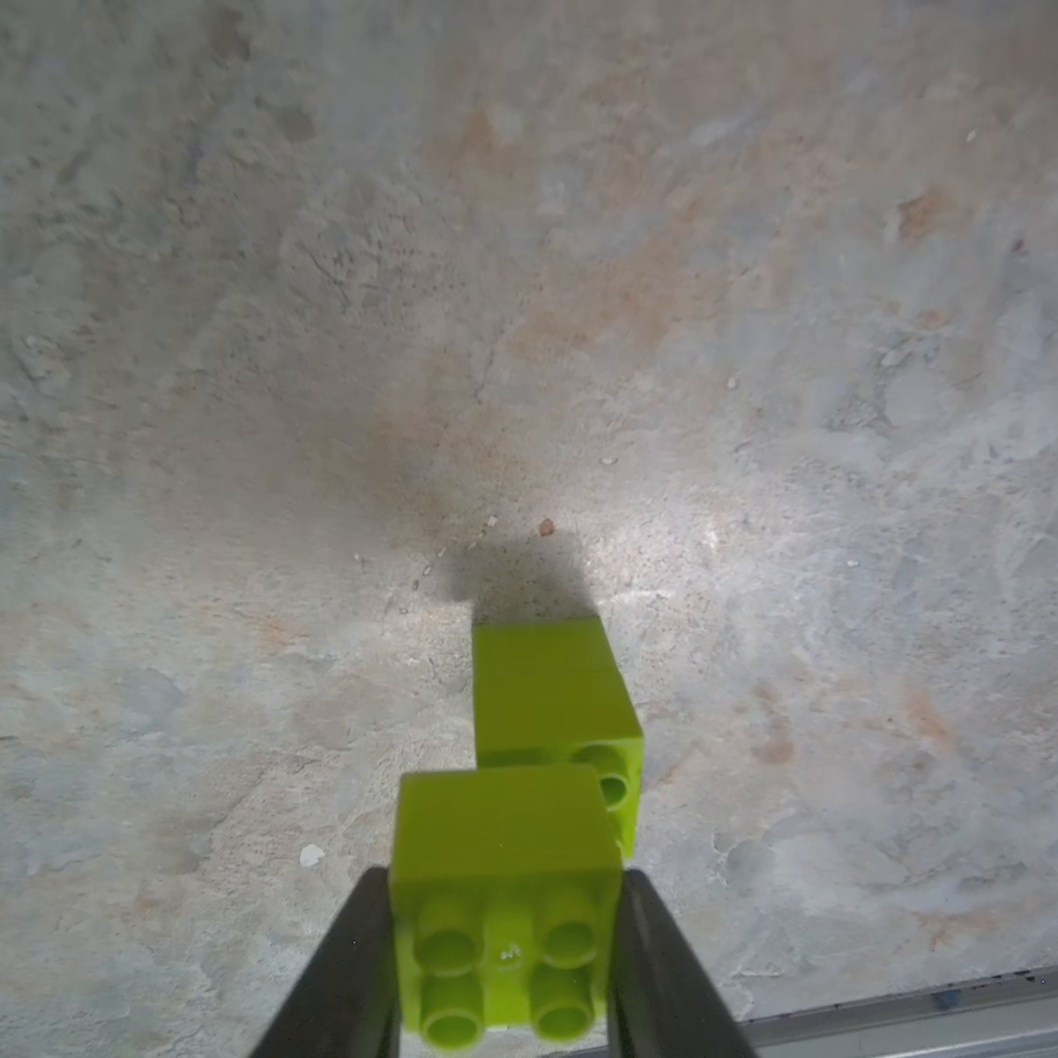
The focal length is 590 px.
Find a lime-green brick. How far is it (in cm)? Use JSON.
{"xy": [509, 865], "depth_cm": 7.7}
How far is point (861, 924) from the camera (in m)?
0.205
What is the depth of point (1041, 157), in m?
0.100
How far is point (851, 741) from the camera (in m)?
0.165
